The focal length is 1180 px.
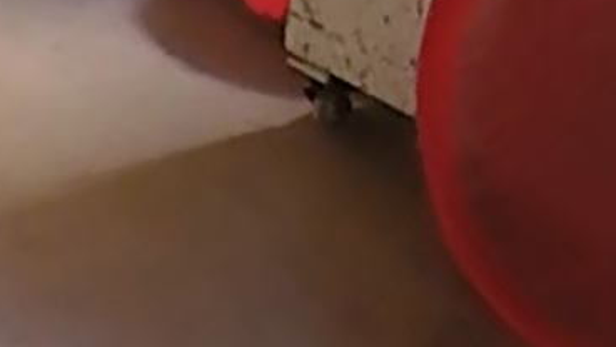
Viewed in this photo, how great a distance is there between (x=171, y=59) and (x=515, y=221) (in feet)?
2.802

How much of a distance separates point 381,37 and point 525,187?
0.906 ft

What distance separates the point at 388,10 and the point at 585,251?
38.3 centimetres

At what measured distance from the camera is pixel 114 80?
2.056 m

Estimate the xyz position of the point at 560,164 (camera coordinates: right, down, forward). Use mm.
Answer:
(276, -10, 1289)

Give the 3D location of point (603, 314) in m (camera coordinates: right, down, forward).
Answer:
(0.325, 0.155, 1.294)

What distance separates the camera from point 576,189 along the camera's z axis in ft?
4.201

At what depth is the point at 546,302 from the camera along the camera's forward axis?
1350 millimetres

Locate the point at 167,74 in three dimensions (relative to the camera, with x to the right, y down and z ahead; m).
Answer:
(-0.235, -0.167, 1.993)

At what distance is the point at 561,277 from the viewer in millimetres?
1325

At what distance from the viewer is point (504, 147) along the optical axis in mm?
1328

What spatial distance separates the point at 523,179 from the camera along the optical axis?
132.2 cm

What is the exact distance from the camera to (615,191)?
124.4cm

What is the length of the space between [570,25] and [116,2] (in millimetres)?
1228

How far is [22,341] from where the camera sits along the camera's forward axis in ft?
3.910

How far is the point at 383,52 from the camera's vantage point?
1.461 meters
